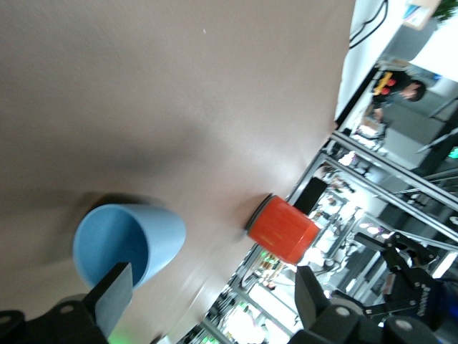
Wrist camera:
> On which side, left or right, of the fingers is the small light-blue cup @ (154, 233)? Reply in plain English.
With the gripper as reference, the small light-blue cup sits to the left.
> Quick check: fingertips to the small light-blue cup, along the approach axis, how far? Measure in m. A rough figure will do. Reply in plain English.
The along-axis distance from the fingertips to the small light-blue cup works out to 0.10 m.
